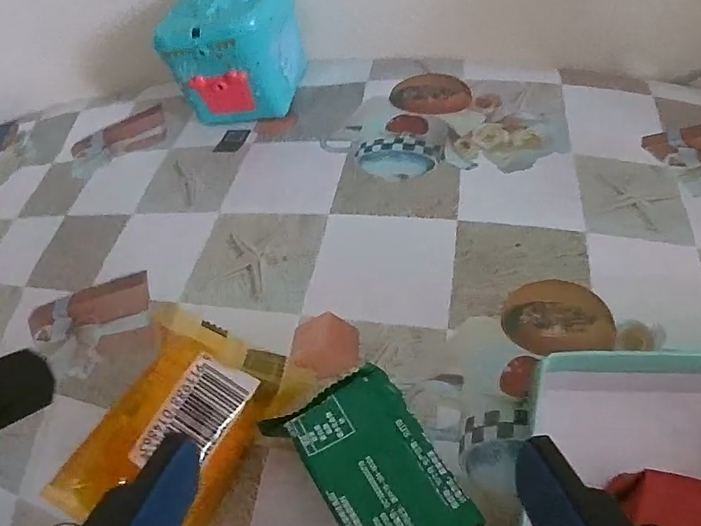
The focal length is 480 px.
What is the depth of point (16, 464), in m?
0.199
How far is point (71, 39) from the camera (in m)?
0.326
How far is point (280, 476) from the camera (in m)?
0.182
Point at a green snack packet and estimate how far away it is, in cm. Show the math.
Pixel: (381, 477)
Edges: (329, 506), (423, 434)
Span in the image = √((423 - 329)² + (506 - 434)²) = 118 px
Actual span ≈ 4.0 cm
Depth = focal length · actual span / span in the image = 480 · 4.0 / 118 = 16.3 cm
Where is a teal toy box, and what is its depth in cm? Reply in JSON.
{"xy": [230, 43], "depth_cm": 23.8}
